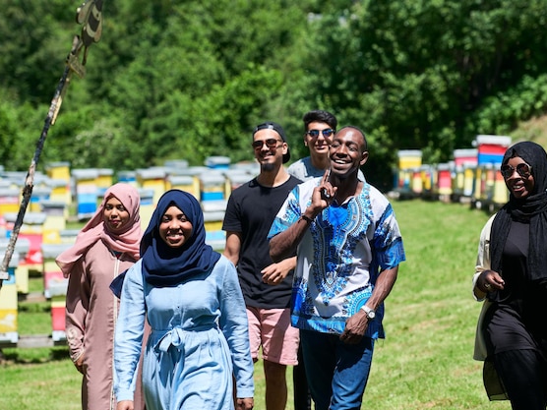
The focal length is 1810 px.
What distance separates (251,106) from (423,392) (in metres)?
62.4

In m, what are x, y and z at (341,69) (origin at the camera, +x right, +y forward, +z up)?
(2.18, 57.80, 4.33)

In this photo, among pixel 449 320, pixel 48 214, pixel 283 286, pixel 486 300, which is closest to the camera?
pixel 486 300

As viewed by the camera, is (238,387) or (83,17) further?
(83,17)

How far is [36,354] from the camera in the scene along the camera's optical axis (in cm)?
2361

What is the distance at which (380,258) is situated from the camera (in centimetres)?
1012

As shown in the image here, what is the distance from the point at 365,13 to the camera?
54.6 meters

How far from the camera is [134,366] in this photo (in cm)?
900

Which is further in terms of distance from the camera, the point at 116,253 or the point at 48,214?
the point at 48,214

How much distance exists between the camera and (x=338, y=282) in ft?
32.8

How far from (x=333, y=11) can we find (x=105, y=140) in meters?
20.6

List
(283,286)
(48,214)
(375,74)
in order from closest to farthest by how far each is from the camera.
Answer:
1. (283,286)
2. (48,214)
3. (375,74)

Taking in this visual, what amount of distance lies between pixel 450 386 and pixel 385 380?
147 centimetres

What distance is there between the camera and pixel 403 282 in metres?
25.2

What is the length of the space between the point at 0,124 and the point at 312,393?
59950 millimetres

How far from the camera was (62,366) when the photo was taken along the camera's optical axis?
871 inches

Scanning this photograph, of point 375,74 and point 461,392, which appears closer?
point 461,392

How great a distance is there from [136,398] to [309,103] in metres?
48.7

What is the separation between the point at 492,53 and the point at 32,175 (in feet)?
145

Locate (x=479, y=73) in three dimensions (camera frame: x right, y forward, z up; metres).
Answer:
(6.54, 57.42, 4.18)

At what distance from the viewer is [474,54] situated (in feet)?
181

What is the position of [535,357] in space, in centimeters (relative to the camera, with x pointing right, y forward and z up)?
(144, 995, -84)

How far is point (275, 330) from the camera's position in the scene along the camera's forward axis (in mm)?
12226
